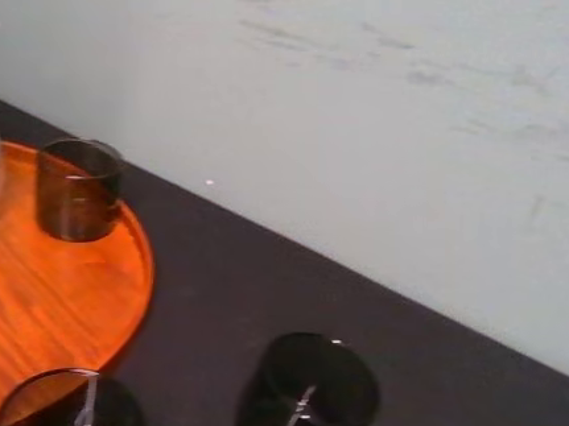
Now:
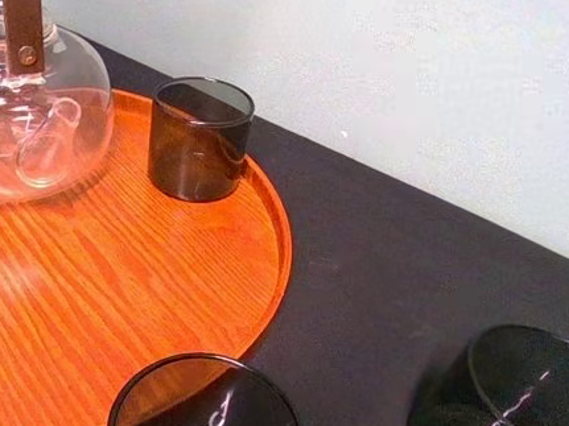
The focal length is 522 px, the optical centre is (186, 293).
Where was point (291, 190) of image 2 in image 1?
[160, 230]
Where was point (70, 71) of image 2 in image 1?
out of view
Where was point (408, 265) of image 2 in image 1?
[252, 291]
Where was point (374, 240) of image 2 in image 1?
[226, 271]
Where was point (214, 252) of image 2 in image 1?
[90, 283]
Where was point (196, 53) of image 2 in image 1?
[83, 110]
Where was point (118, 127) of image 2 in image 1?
[10, 175]
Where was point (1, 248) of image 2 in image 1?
out of view
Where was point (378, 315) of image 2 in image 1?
[223, 331]
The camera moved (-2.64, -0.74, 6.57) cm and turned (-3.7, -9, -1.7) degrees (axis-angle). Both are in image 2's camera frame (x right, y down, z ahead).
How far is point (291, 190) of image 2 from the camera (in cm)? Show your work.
Same point in image 1: (160, 230)
Lens distortion: small
Without the rotation = (160, 230) rotated by (3.7, 9, 1.7) degrees = (245, 195)
Disparity in x = 245 - 291 = -46 px
Pixels from centre = 245 - 186 = 59 px
Depth = (focal length · move right - pixels from centre · move ahead) / disparity = (522 · (-2.64) - 59 · 6.57) / (-46) = (-1378.08 - 387.63) / (-46) = -1765.71 / (-46) = 38.4 cm
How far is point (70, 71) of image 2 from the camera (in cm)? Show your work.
Same point in image 1: out of view, so can't triangulate
Depth ≈ 30.6 cm
